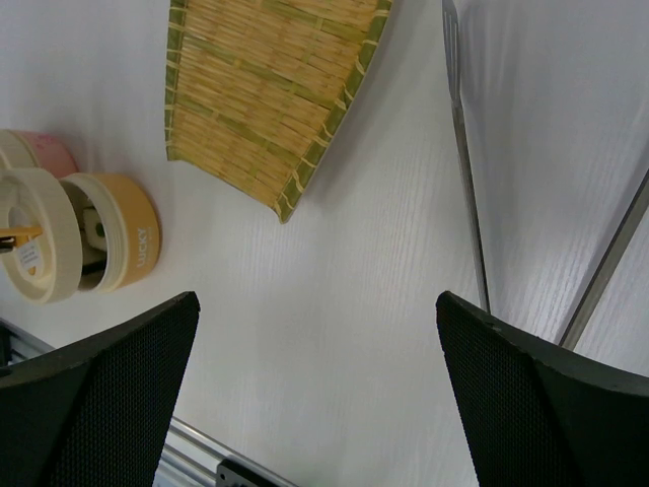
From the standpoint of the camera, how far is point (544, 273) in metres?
0.243

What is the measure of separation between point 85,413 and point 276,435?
33.1cm

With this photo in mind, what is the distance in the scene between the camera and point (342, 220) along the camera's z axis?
298 mm

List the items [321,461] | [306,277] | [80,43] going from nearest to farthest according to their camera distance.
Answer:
1. [306,277]
2. [321,461]
3. [80,43]

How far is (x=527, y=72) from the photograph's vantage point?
22.5 cm

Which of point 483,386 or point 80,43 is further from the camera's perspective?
point 80,43

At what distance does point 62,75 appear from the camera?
1.346ft

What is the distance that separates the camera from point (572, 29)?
21.2 centimetres

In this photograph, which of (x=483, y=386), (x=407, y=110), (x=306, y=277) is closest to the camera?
(x=483, y=386)

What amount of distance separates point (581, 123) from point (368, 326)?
0.191 meters

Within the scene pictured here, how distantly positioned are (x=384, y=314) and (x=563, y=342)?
117 millimetres

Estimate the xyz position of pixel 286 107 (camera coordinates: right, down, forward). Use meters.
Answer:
(-0.027, -0.099, 0.282)

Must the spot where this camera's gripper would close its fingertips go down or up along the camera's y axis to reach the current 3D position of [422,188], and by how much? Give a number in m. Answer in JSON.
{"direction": "up", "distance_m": 0.059}

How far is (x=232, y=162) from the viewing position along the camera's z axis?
0.994 feet

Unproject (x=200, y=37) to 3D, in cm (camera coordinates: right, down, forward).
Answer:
(-9.3, -15.7, 29.5)

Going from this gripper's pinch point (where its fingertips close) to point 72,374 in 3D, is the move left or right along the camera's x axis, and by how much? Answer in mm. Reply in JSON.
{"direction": "left", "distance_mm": 46}

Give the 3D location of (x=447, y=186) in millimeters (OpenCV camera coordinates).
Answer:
(80, -40, 259)

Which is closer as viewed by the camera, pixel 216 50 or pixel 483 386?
pixel 483 386

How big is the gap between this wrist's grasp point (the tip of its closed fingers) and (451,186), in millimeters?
151

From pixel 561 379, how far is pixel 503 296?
0.646ft

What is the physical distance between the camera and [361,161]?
0.282 meters

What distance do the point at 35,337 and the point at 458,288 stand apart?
0.580 metres

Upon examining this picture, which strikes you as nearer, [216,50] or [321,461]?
[216,50]

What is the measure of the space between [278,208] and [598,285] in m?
0.207

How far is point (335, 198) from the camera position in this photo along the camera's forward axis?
11.70 inches

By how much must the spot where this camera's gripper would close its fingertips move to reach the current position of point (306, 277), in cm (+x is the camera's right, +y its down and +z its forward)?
(-1.1, 0.5, 17.5)

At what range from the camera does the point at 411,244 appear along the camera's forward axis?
27.8 centimetres
